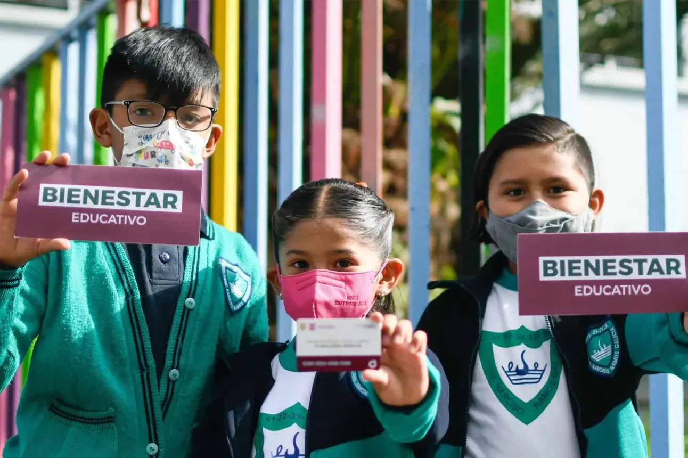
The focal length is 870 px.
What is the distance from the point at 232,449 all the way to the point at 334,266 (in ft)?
1.59

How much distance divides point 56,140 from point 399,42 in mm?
2882

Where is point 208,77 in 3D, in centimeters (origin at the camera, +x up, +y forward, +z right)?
(42, 240, -38)

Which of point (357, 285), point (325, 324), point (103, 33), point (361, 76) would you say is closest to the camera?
point (325, 324)

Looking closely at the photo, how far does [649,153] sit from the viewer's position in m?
2.32

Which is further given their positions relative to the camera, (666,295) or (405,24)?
(405,24)

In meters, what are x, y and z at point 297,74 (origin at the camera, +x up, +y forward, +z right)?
(0.57, 3.20, -0.17)

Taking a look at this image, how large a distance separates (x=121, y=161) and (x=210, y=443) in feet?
2.44

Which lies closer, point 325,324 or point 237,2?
point 325,324

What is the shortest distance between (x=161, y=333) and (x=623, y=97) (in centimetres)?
891

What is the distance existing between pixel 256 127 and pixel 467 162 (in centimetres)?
95

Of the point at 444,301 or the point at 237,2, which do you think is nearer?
the point at 444,301

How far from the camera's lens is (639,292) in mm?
1778

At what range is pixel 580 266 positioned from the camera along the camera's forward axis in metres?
1.80

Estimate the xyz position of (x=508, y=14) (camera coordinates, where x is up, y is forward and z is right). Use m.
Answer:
(0.65, 2.64, 0.50)

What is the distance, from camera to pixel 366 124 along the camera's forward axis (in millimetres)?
2984

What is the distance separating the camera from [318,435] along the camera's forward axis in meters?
1.97

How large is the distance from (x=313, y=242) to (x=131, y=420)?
0.62 m

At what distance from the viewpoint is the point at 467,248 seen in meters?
2.82

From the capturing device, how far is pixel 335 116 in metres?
3.08

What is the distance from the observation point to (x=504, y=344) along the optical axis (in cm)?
210

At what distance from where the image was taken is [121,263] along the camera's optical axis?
7.17 feet

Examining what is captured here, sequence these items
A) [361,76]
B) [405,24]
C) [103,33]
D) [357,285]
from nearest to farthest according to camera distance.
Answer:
[357,285] < [361,76] < [103,33] < [405,24]
